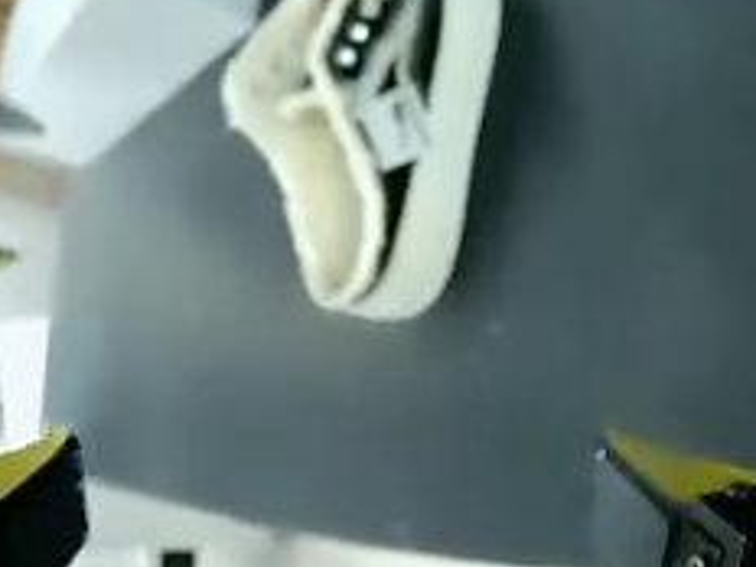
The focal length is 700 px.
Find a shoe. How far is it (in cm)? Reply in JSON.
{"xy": [356, 86], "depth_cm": 32.4}
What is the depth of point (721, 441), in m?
0.225
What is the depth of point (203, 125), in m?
0.600
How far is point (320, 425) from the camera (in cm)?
39.7
